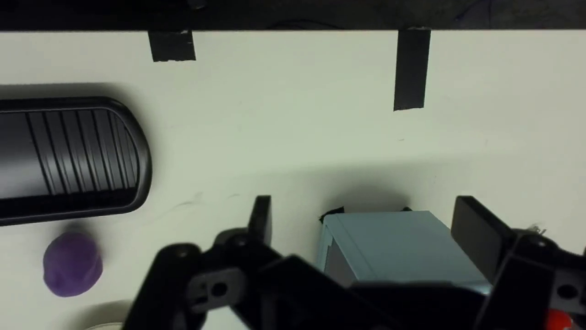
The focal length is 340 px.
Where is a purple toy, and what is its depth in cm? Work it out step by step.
Position in the image: (72, 259)
Opposite edges: (73, 232), (73, 295)
Apparent size = 295 - 232 = 63 px
Actual size ~ 8.0 cm
Distance from the camera = focal length * actual size / apparent size = 340 * 8.0 / 63 = 43.2 cm
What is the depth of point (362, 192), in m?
0.541
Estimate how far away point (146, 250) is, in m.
0.495
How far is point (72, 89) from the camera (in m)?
0.391
